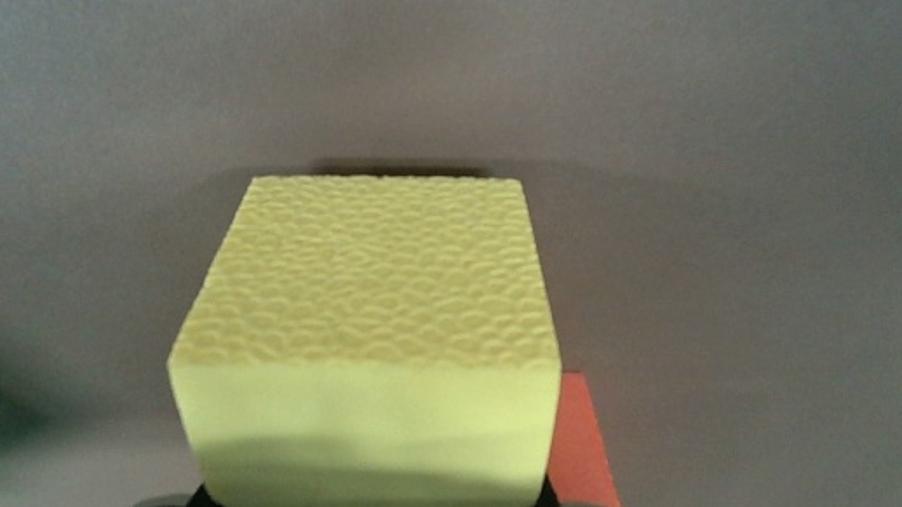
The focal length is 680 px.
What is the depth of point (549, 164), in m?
0.16
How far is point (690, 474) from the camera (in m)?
0.21
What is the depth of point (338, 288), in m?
0.11
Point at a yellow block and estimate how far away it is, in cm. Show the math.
Pixel: (363, 368)
Endpoints: (173, 386), (557, 389)
Span in the image = √((557 − 173)² + (389 − 386)²) = 384 px
Real span ≈ 5.8 cm
Depth = focal length × real span ÷ span in the image = 680 × 5.8 ÷ 384 = 10.3 cm
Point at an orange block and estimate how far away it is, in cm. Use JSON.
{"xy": [580, 473], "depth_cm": 16.4}
